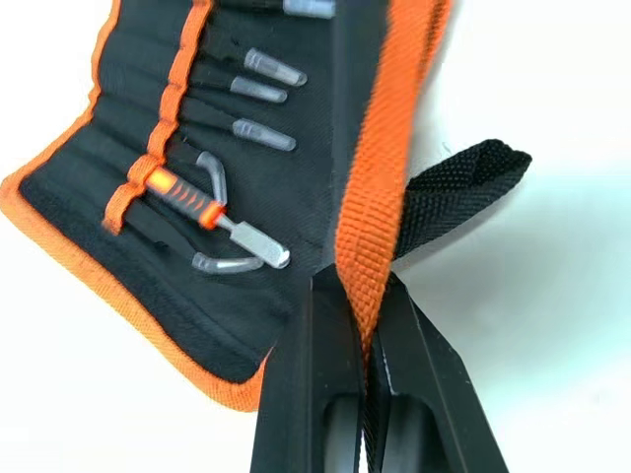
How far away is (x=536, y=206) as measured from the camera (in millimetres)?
97

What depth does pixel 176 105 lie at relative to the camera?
151 mm

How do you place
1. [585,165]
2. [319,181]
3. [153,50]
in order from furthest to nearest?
[153,50] > [319,181] > [585,165]

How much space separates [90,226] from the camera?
0.519 ft

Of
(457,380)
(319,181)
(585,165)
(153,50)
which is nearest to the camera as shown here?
(457,380)

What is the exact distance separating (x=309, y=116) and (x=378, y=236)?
7.0cm

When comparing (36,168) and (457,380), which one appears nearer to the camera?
(457,380)

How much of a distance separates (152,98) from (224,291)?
87 mm

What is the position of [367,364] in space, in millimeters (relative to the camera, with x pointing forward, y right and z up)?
(66, 9, -22)

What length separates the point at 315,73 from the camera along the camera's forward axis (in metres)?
0.13

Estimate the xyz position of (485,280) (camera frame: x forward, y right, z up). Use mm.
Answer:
(102, 45, -12)

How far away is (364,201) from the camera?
2.98 inches

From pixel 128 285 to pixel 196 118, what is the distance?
6.9 centimetres

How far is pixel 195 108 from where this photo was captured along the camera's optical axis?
148mm

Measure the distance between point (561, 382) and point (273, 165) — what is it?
0.338ft

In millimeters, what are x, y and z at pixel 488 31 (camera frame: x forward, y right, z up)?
(105, 47, 56)

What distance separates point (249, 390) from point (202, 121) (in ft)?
0.32

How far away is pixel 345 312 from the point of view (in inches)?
2.60

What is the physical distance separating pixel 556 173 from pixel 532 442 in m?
0.07

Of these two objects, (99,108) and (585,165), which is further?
(99,108)

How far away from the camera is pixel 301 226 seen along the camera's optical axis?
12.5 cm

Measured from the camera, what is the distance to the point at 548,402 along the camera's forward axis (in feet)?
0.30

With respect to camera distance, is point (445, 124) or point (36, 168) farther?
point (36, 168)
